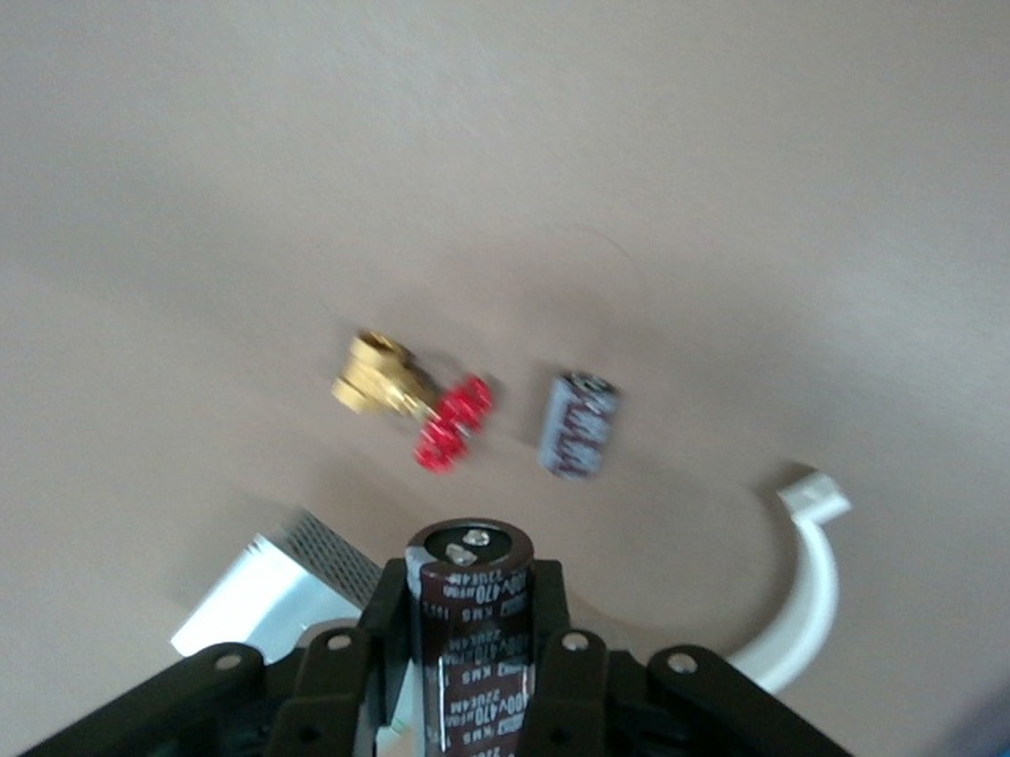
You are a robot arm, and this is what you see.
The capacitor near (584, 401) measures 1.3 inches across.
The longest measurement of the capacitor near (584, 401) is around 2.1 inches.
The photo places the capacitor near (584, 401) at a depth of 11.4 inches.
